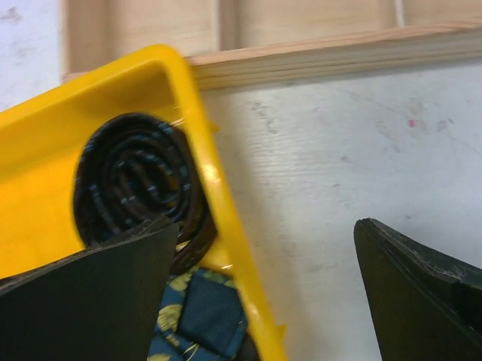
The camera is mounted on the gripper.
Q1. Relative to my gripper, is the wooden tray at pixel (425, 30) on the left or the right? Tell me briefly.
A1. The answer is right.

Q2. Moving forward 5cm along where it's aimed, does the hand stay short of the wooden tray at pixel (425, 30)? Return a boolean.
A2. true

